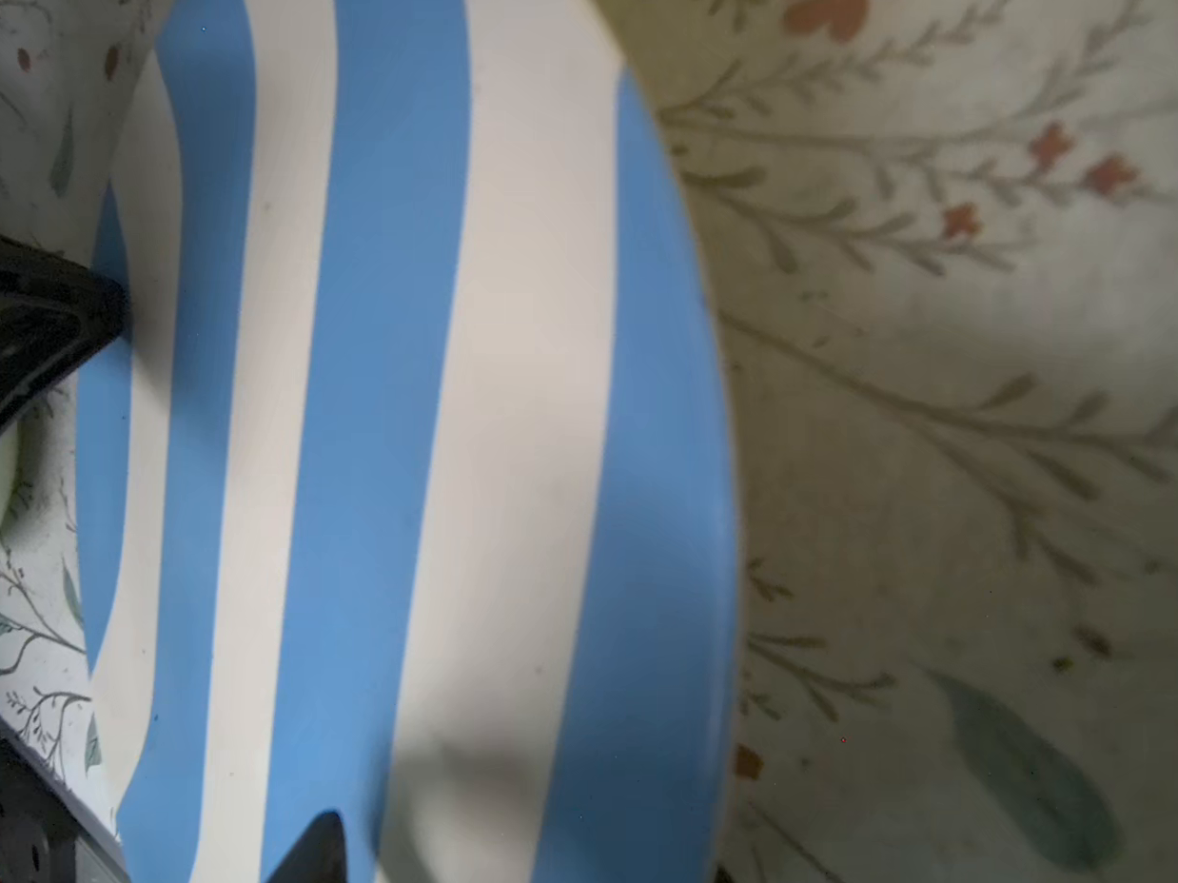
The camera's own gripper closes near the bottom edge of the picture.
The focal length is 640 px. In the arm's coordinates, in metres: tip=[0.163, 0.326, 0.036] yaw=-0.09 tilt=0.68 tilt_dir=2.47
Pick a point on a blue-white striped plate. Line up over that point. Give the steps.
Blue-white striped plate: pixel (411, 512)
Where the gripper would land: (574, 769)
Error right in the picture: about -0.016 m
Error up in the picture: about 0.046 m
Picture right, in the arm's axes = (cos(yaw), sin(yaw)) = (cos(-0.09), sin(-0.09)) = (0.996, -0.090)
Picture up, in the arm's axes = (-sin(yaw), cos(yaw)) = (0.090, 0.996)
Move = error right * picture right + error up * picture up = -0.016 * (0.996, -0.090) + 0.046 * (0.090, 0.996) = (-0.012, 0.047) m
New position = tip + move = (0.163, 0.326) + (-0.012, 0.047) = (0.151, 0.373) m
Distance to move = sqrt((-0.012)^2 + 0.047^2) = 0.049 m
Lined up already (within 0.02 m)? 0.049 >= 0.02, so no
